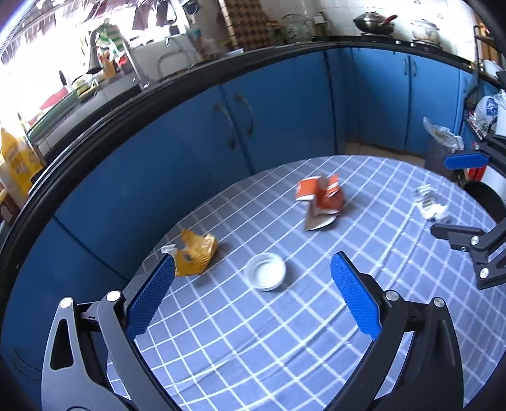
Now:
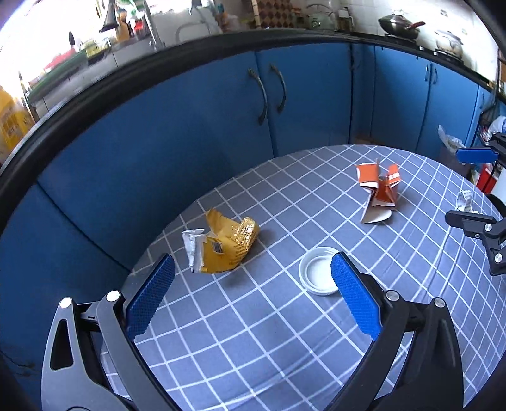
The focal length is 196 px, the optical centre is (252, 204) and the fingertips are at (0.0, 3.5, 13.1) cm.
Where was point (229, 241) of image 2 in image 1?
[197, 253]
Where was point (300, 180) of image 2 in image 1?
[257, 199]
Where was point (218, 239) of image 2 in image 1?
[189, 252]
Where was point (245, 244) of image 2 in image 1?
[207, 254]
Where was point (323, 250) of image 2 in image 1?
[266, 256]
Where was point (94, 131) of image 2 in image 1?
[96, 173]
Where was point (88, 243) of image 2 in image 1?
[94, 260]
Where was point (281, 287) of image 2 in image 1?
[235, 285]
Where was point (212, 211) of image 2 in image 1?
[186, 231]
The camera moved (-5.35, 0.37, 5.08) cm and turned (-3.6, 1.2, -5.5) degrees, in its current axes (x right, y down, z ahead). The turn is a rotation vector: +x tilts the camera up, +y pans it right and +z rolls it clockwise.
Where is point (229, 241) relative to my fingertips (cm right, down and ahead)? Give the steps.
Same point in image 1: (197, 253)
Lens distortion: too large to triangulate
Depth ≈ 16.8 cm
Right of the camera = (x − centre x) × depth ÷ focal length = (229 − 252) × 16.8 ÷ 196 = -2.0 cm
Down from the camera = (y − centre y) × depth ÷ focal length = (241 − 204) × 16.8 ÷ 196 = 3.2 cm
From the fingertips = (right, down, depth) − fingertips = (-2.0, 3.2, 16.8) − (0.0, 3.5, 13.1) = (-2.0, -0.3, 3.7) cm
Between the fingers? no
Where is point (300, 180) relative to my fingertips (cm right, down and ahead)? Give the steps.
Same point in image 1: (257, 199)
Lens distortion: small
Without the rotation = (257, 199) rotated by (3.6, -1.2, 5.5) degrees = (254, 187)
Disparity in x = 254 − 300 = -46 px
Pixels from centre = 254 − 252 = 2 px
Depth = (focal length × move right − pixels from centre × move ahead) ÷ disparity = (196 × (-5.35) − 2 × 5.08) ÷ (-46) = (-1048.6 − 10.16) ÷ (-46) = -1058.76 ÷ (-46) = 23.0 cm
Right of the camera ≈ 5.9 cm
Down from the camera ≈ -2.8 cm
From the fingertips = (right, down, depth) − fingertips = (5.9, -2.8, 23.0) − (0.0, 3.5, 13.1) = (5.9, -6.3, 9.9) cm
Between the fingers? no
